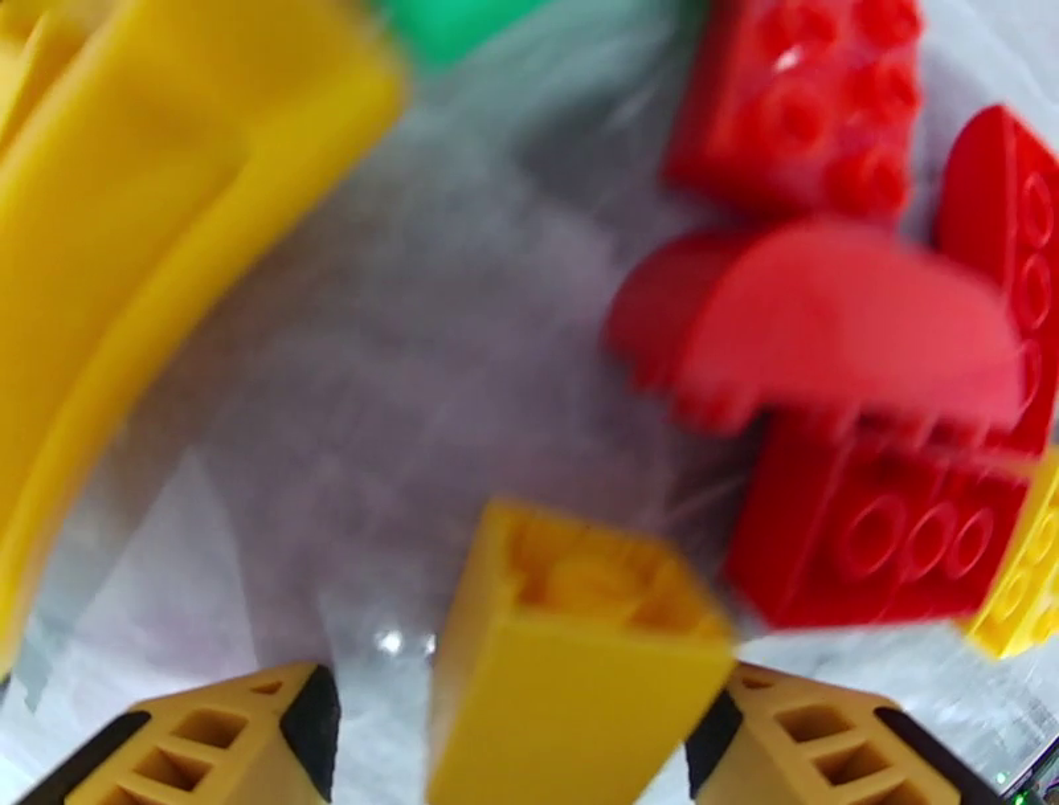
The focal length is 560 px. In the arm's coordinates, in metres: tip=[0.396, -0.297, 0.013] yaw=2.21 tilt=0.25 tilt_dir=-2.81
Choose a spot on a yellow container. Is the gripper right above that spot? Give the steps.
Yellow container: at (146, 240)
Spot straight below the gripper: (527, 688)
Error right in the image ≈ -0.039 m
Error up in the image ≈ 0.074 m
Image right, in the arm's axes = (cos(yaw), sin(yaw)) = (cos(2.21), sin(2.21)) = (-0.597, 0.803)
Image up, in the arm's axes = (-sin(yaw), cos(yaw)) = (-0.803, -0.597)
Move = error right × image right + error up × image up = -0.039 × (-0.597, 0.803) + 0.074 × (-0.803, -0.597) = (-0.036, -0.075) m
New position = tip + move = (0.396, -0.297) + (-0.036, -0.075) = (0.360, -0.372) m
Length of the move = √((-0.036)² + (-0.075)²) = 0.083 m
Lined up (within 0.02 m)? 0.083 ≥ 0.02, so no
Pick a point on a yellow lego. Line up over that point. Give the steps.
Yellow lego: at (576, 663)
Spot straight below the gripper: (527, 688)
Error right in the image ≈ 0.002 m
Error up in the image ≈ 0.027 m
Image right, in the arm's axes = (cos(yaw), sin(yaw)) = (cos(2.21), sin(2.21)) = (-0.597, 0.803)
Image up, in the arm's axes = (-sin(yaw), cos(yaw)) = (-0.803, -0.597)
Move = error right × image right + error up × image up = 0.002 × (-0.597, 0.803) + 0.027 × (-0.803, -0.597) = (-0.023, -0.015) m
New position = tip + move = (0.396, -0.297) + (-0.023, -0.015) = (0.373, -0.312) m
Length of the move = √((-0.023)² + (-0.015)²) = 0.027 m
Lined up already (within 0.02 m)? 0.027 ≥ 0.02, so no
